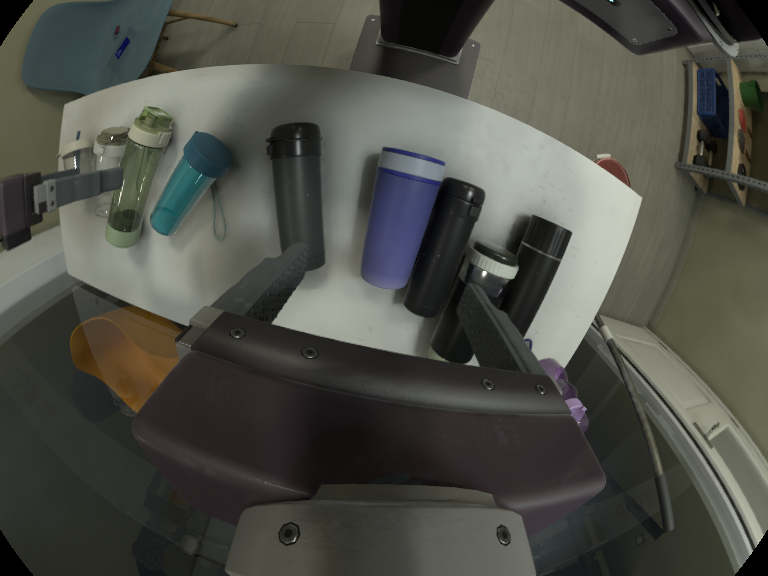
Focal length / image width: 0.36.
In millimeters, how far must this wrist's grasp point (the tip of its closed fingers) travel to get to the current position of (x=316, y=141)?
223

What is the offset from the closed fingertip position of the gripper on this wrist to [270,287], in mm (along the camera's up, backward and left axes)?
(-6, 70, 52)

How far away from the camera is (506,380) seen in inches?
2.95

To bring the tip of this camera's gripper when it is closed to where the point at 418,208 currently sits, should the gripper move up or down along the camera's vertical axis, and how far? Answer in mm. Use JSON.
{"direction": "up", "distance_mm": 86}

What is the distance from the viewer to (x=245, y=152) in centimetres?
34.0

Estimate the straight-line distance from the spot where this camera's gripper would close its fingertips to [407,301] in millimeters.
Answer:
213

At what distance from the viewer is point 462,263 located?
1.350 feet

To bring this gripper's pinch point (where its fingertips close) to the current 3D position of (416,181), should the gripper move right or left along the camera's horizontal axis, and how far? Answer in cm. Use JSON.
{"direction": "right", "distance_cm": 3.5}

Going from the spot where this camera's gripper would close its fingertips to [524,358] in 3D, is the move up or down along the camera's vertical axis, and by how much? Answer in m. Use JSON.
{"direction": "down", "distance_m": 0.037}

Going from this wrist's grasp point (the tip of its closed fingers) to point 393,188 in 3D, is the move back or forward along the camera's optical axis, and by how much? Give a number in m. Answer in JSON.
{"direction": "forward", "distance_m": 0.110}

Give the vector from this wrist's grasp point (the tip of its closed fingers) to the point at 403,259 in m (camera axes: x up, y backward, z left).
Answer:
(0.029, -0.153, -0.023)

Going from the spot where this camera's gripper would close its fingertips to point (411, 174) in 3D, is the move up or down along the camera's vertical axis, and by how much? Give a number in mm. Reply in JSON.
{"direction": "up", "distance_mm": 119}

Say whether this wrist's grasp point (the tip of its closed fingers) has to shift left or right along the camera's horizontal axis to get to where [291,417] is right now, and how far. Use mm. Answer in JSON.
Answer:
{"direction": "left", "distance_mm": 19}

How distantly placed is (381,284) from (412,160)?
0.159 m

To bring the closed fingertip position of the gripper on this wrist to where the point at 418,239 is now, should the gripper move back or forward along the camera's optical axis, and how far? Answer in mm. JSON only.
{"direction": "forward", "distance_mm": 149}

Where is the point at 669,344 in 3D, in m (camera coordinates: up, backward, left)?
(-0.389, -1.112, -1.966)

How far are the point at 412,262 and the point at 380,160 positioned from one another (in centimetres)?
13.6

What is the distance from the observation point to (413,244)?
1.094 feet

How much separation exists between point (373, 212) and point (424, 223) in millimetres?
64

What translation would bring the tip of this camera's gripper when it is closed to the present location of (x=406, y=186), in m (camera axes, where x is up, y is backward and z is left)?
(0.107, -0.105, -0.024)
